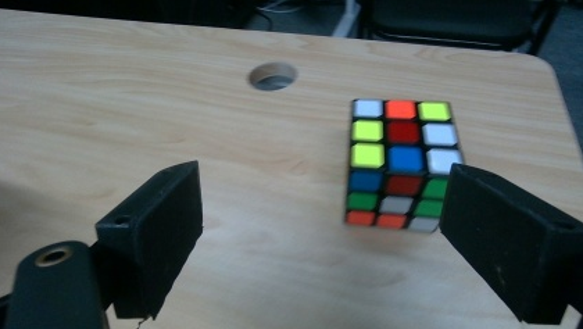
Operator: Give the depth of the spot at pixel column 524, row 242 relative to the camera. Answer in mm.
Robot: I'd estimate 66 mm.
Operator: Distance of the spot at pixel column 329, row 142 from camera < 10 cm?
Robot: No.
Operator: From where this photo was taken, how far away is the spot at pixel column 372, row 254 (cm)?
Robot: About 18 cm.
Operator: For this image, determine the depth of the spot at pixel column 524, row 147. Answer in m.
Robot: About 0.22 m.
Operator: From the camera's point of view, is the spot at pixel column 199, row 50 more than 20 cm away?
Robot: Yes.
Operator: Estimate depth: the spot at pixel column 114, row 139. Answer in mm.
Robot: The camera is 264 mm from the spot at pixel column 114, row 139.
